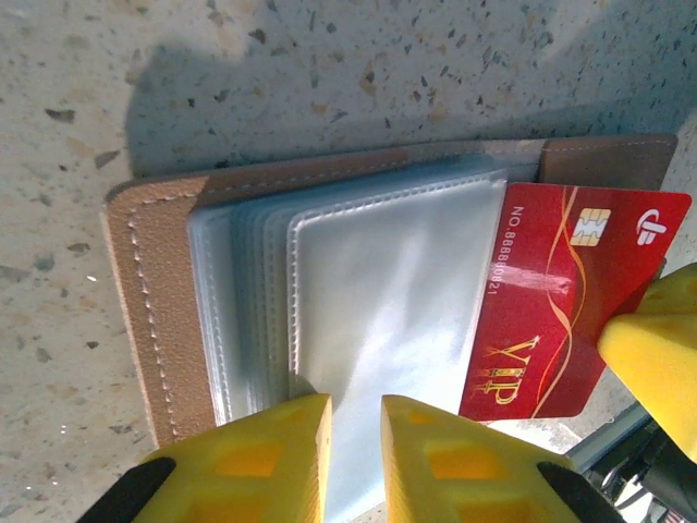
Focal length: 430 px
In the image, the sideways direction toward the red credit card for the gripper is right.
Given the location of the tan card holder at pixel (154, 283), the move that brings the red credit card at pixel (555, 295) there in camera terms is 9.1 cm to the left, 0.6 cm up and 5.3 cm back.
